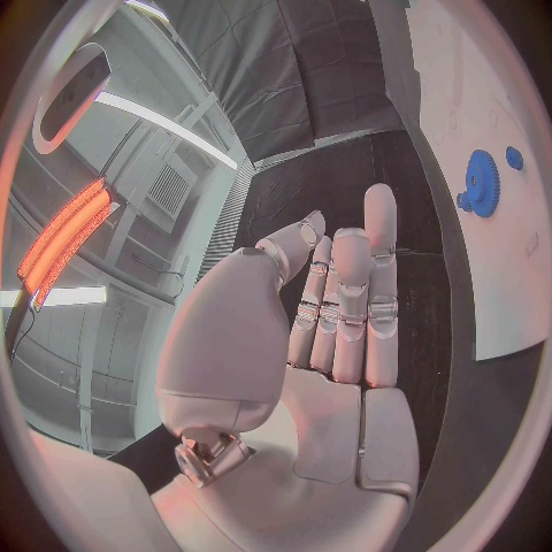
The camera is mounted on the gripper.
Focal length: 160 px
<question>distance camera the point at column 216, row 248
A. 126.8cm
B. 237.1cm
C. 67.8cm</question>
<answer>A</answer>
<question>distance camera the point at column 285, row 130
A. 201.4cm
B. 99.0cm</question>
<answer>B</answer>
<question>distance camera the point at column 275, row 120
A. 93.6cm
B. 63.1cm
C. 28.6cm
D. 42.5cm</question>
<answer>A</answer>
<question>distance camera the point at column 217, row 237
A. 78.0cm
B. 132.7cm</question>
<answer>B</answer>
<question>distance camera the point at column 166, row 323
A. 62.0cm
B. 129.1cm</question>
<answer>B</answer>
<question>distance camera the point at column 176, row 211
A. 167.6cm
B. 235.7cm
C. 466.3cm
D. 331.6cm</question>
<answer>A</answer>
